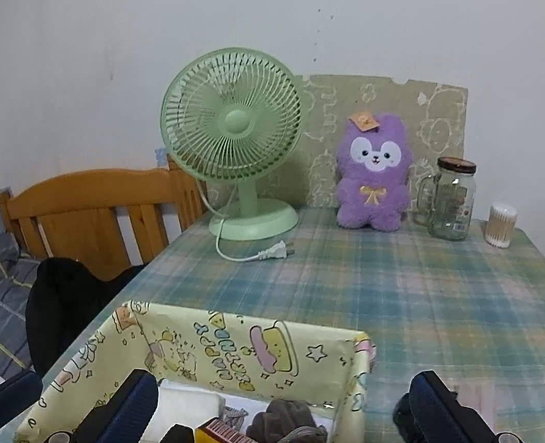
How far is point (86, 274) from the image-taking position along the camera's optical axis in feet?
2.502

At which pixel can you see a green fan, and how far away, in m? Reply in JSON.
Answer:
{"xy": [234, 147], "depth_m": 0.455}

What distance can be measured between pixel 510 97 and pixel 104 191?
98.2cm

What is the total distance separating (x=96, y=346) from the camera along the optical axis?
196mm

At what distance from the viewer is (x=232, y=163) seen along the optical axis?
0.472 m

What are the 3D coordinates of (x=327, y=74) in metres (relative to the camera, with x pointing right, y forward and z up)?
(0.103, 0.572, 0.292)

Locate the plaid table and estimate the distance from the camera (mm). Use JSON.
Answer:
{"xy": [440, 291], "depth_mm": 372}

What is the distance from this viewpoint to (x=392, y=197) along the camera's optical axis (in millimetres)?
528

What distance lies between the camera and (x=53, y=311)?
0.622 metres

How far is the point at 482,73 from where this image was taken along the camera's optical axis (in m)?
0.478

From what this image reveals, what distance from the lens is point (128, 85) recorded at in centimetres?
66.9

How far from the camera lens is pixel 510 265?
41.6cm

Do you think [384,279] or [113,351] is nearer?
[113,351]

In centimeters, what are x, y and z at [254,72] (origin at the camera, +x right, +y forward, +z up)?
(-2.7, 42.9, 22.1)

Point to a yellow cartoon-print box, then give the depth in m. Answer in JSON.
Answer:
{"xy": [234, 342], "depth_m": 0.215}

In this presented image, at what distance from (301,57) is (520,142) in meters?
0.476

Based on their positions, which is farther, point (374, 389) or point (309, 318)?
point (309, 318)

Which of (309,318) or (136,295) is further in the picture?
(136,295)

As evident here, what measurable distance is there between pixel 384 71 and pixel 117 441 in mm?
646

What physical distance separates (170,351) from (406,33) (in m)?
0.640

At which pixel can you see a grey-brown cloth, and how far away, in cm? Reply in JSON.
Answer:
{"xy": [291, 425], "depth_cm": 18.1}

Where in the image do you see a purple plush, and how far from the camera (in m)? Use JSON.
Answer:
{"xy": [371, 177], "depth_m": 0.529}

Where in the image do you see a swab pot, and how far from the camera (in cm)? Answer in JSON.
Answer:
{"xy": [502, 226], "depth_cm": 46.6}
